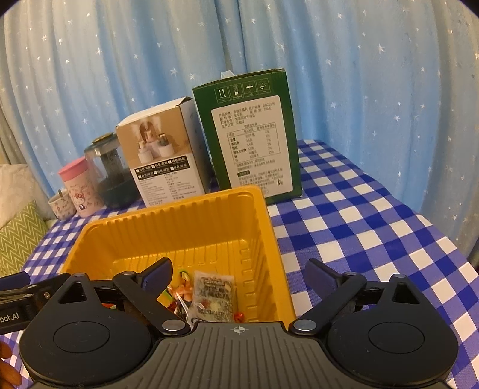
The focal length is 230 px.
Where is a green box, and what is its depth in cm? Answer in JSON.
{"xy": [245, 112], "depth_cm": 27.6}
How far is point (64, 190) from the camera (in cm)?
49.7
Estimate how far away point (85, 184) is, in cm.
45.8
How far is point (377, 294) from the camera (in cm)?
7.5
